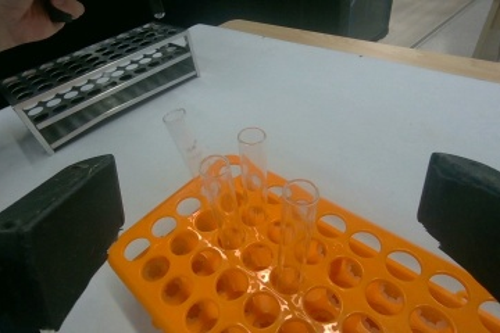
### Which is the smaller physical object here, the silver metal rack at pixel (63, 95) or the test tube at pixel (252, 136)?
The test tube.

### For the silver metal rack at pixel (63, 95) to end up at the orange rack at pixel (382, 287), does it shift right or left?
Right.

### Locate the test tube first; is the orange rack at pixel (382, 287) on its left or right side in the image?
Right.

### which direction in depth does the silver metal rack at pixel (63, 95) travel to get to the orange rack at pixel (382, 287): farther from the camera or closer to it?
Closer.

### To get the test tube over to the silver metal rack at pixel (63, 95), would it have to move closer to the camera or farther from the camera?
Farther.

